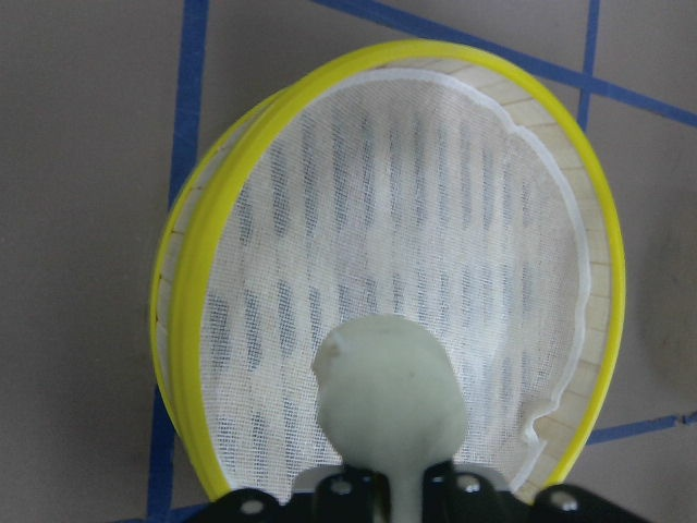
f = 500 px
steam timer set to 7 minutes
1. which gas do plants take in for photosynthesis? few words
Carbon dioxide
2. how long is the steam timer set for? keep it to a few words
7 minutes
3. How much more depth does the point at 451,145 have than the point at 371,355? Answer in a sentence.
My estimate is 8.4 cm.
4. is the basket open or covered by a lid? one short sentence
The basket is open with no lid on it.
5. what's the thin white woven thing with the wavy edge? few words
A cloth liner
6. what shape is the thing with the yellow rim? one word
Round
